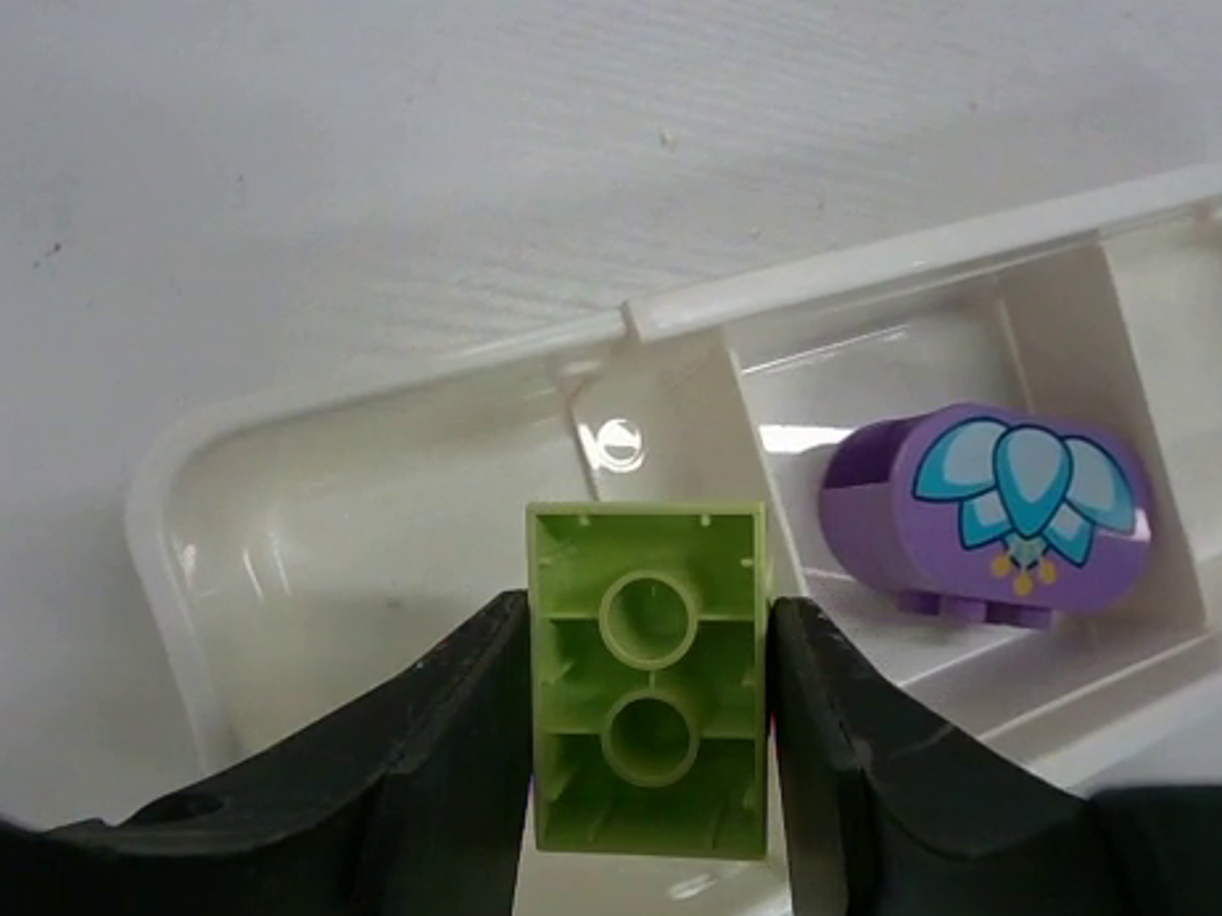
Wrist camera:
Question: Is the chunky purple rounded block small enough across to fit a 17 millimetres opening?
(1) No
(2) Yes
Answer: (1)

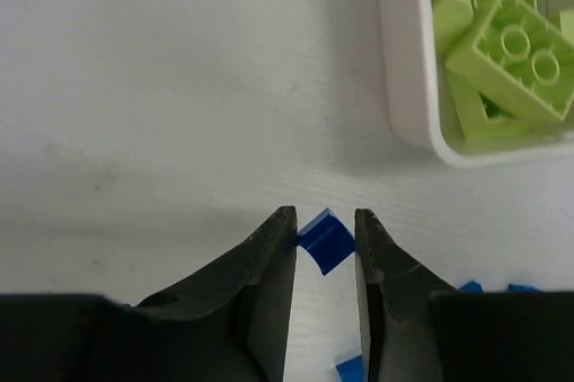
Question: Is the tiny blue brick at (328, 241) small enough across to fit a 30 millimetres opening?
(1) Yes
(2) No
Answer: (1)

